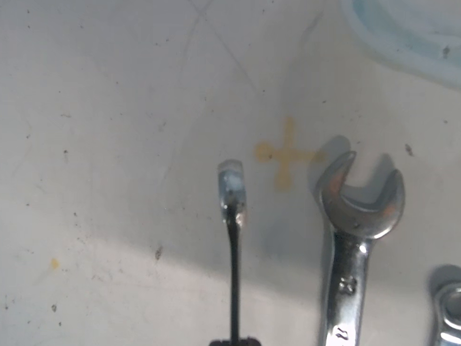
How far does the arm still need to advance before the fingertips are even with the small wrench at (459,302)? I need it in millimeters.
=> About 10 mm along the axis.
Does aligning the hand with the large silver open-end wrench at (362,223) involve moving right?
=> yes
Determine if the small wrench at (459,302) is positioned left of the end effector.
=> no
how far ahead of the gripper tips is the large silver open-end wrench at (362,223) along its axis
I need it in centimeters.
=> Around 2.4 cm to go.
